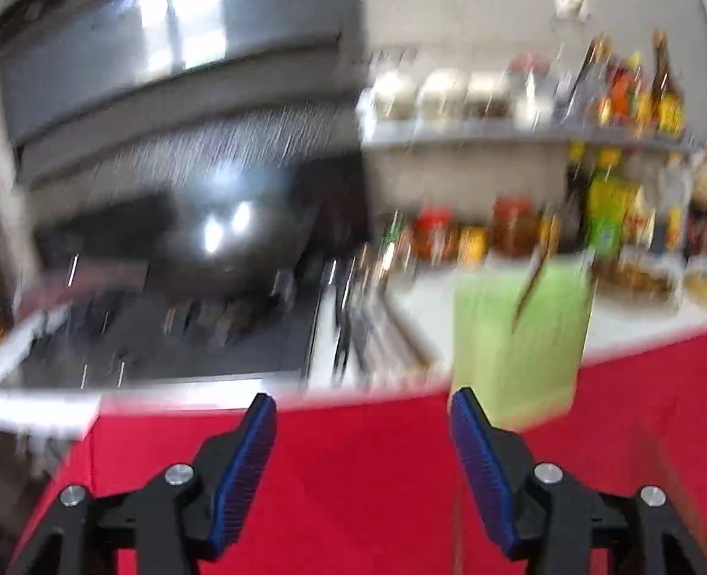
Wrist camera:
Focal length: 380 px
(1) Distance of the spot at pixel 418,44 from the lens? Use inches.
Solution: 26.4 inches
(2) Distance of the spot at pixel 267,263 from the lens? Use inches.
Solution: 21.8 inches
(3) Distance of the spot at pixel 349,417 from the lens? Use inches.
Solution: 16.1 inches
